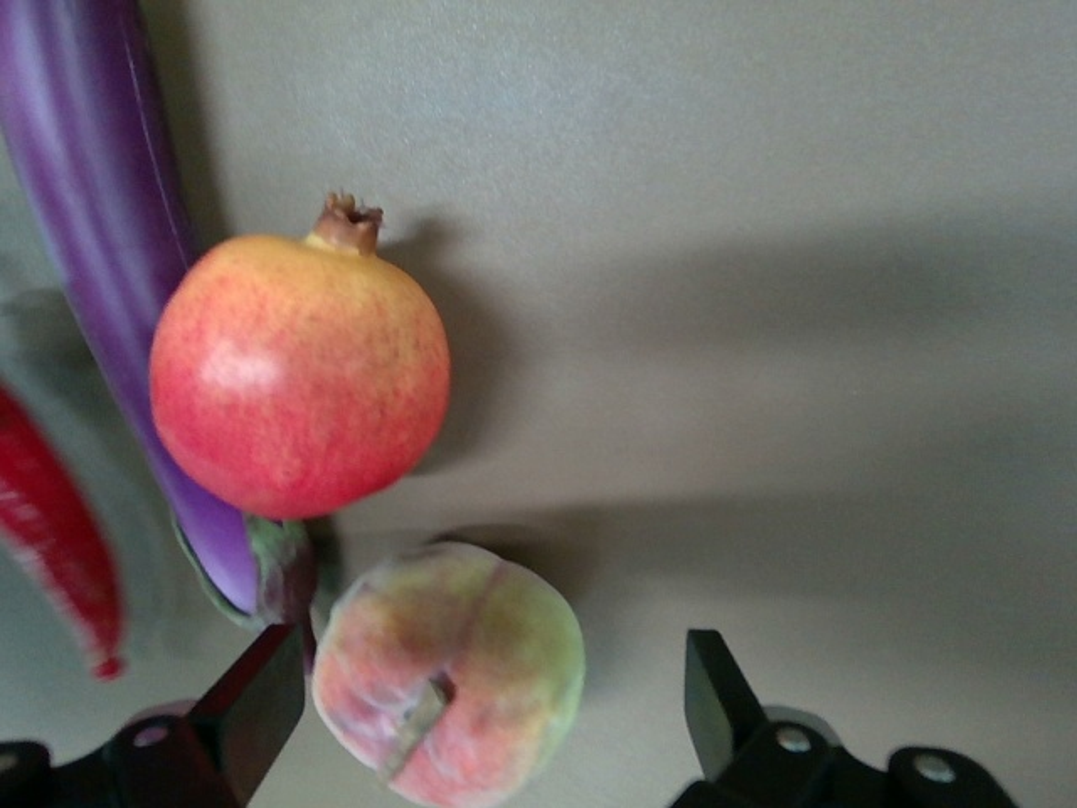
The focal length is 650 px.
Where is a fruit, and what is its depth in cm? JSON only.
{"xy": [450, 621], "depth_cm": 18.4}
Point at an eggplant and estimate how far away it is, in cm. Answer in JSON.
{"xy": [79, 93], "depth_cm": 17.8}
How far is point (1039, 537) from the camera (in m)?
0.19
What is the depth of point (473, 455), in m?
0.22
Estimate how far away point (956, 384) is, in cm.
18.2
